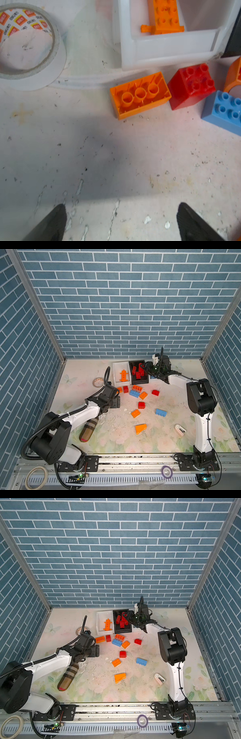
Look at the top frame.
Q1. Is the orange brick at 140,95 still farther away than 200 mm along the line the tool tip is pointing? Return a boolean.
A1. false

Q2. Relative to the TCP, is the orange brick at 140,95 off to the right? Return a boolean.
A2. true

